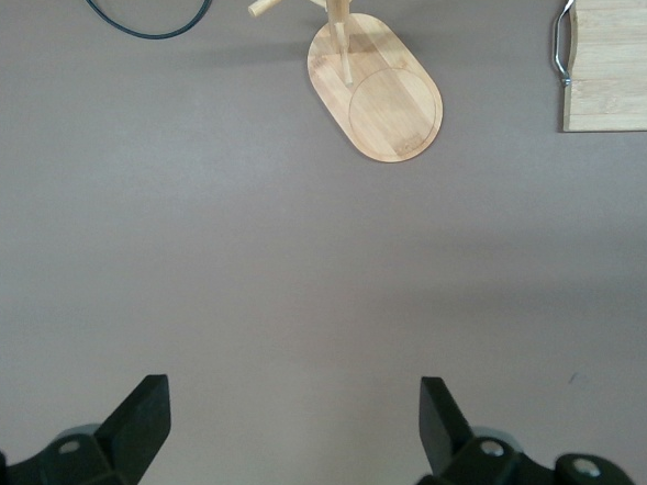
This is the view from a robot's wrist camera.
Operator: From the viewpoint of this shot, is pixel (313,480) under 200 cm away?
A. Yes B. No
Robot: A.
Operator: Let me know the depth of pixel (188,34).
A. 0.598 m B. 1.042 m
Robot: A.
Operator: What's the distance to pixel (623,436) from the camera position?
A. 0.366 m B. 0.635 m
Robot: B.
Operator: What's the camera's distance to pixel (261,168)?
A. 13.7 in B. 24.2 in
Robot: B.
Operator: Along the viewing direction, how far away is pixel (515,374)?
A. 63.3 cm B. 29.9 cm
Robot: A.
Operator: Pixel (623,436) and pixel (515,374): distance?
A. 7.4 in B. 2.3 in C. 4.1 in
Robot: A.
